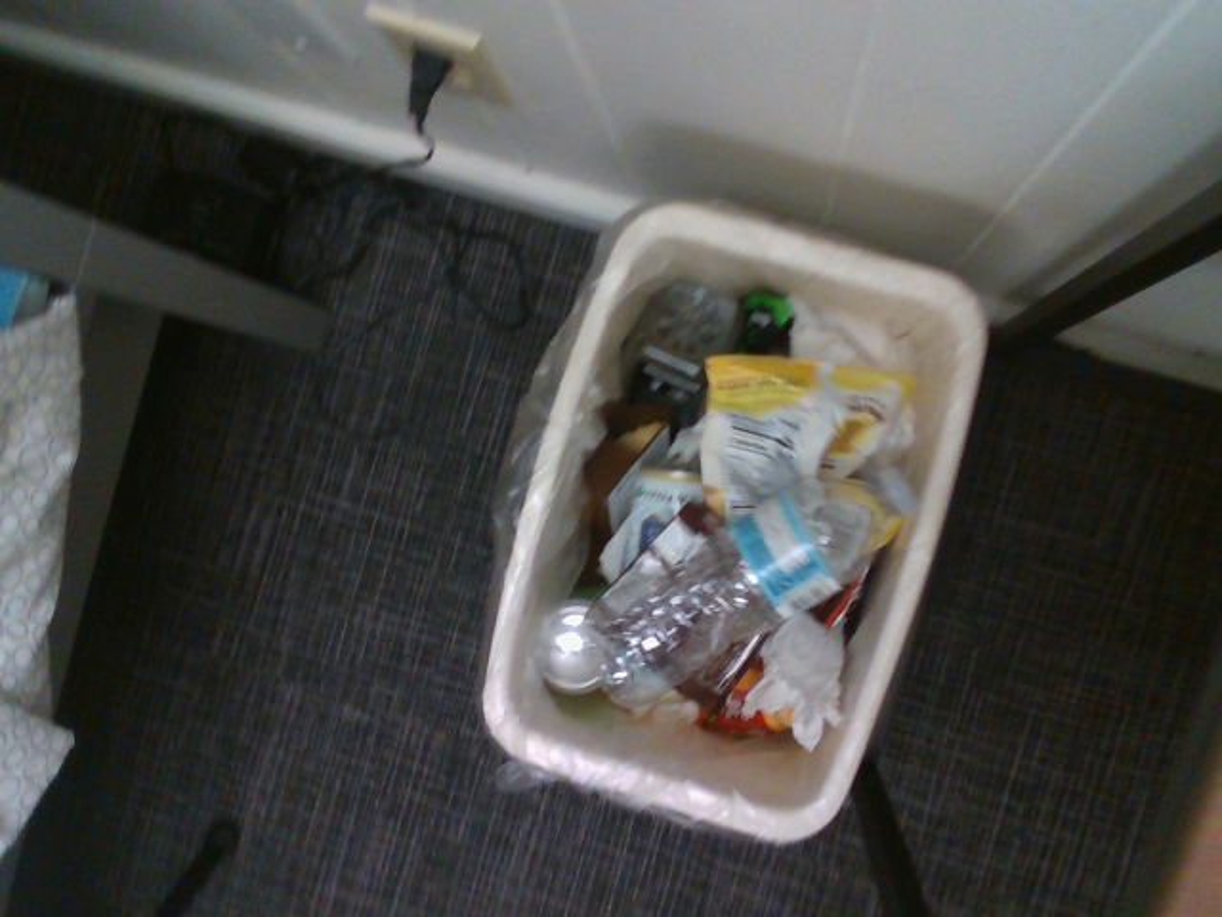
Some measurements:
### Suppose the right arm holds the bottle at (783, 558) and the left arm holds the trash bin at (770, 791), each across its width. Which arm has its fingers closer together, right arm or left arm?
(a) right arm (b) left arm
a

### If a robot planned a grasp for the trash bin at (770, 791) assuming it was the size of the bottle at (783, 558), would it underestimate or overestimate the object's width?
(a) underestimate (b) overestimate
a

